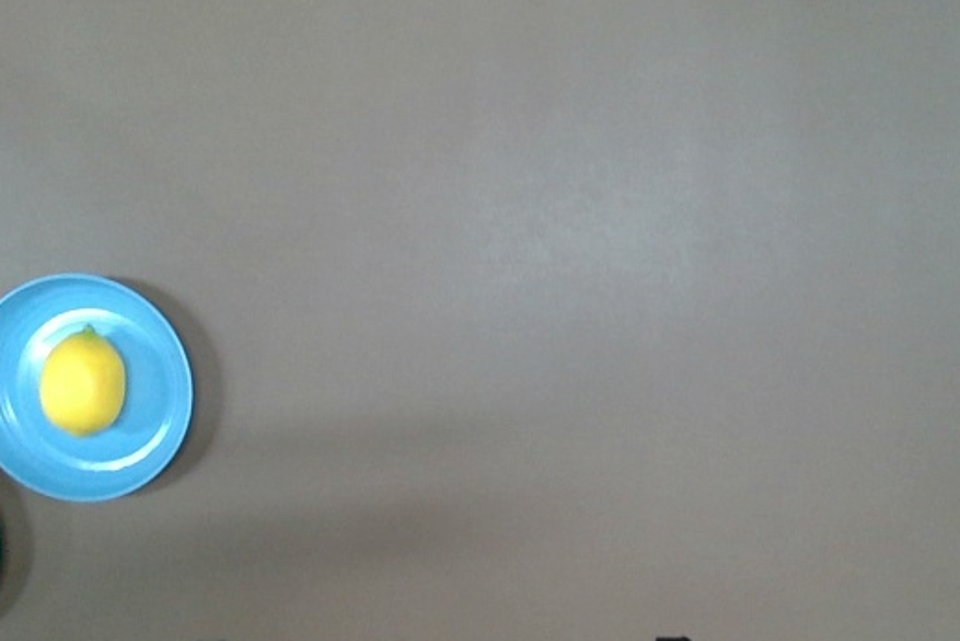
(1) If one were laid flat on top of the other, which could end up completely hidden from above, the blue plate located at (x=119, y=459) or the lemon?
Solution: The lemon
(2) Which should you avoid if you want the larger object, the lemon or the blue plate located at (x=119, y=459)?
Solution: The lemon
